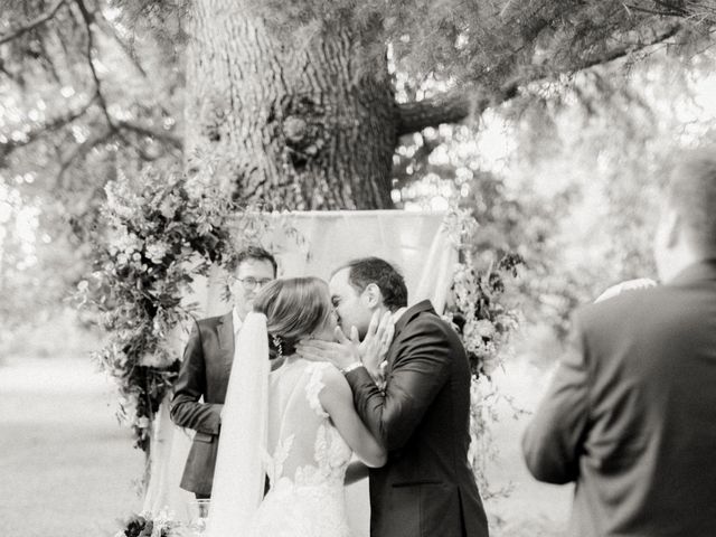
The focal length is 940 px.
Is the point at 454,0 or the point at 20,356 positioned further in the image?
the point at 20,356

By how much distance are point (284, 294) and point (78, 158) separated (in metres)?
7.46

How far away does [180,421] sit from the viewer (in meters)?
5.03

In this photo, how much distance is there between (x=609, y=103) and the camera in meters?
8.62

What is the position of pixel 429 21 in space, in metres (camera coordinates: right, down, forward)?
(0.33, -1.14, 4.33)

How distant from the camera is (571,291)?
13.3 metres

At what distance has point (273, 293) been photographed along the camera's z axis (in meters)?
3.51

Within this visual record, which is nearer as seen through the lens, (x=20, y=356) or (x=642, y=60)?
(x=642, y=60)

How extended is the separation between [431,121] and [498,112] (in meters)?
1.99

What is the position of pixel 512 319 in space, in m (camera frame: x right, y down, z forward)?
(0.96, 0.32, 5.83)

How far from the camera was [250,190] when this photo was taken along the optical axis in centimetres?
626

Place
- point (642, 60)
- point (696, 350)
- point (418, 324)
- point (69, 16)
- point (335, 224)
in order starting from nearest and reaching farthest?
point (696, 350)
point (418, 324)
point (642, 60)
point (335, 224)
point (69, 16)

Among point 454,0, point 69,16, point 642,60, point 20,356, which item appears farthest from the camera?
point 20,356

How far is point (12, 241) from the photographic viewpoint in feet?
41.5

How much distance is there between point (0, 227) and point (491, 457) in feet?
27.4

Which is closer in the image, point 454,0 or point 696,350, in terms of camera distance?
point 696,350

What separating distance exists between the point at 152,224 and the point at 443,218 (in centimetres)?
187

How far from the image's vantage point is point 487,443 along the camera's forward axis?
6391mm

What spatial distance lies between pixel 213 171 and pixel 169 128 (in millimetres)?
5624

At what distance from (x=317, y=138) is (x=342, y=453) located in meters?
3.32

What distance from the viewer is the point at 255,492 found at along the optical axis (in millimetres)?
3701

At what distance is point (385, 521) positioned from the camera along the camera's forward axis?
3.34m

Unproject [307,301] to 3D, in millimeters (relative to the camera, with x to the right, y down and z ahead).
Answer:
(-187, 122, 3449)
